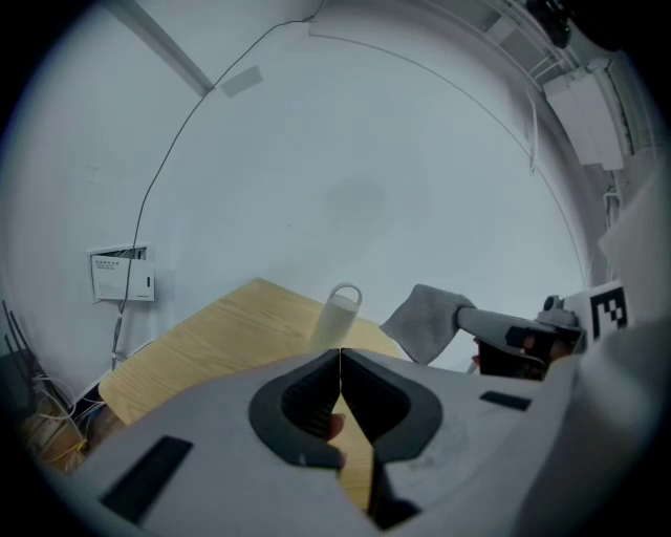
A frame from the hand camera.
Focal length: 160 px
Operator: Tell me if the surface at (360, 132) is nearer to the camera than 300 millimetres. Format: JSON
Robot: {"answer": false}
Operator: Estimate the true distance between the surface at (360, 132) and the surface at (337, 180). (Unit: mm) Format: JSON
Robot: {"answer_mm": 234}
Operator: which is deeper the surface at (241, 368) or the surface at (241, 217)
Format: JSON
Robot: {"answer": "surface at (241, 217)"}
Operator: Distance from the surface at (356, 257) to the surface at (416, 132) in mm? Format: JSON
Robot: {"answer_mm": 614}
Operator: 1100 millimetres — is the surface at (337, 180) closer than that to the camera? Format: JSON
Robot: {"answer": true}
Operator: Camera distance of the surface at (416, 132) in mm? Format: JSON
Robot: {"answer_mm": 513}
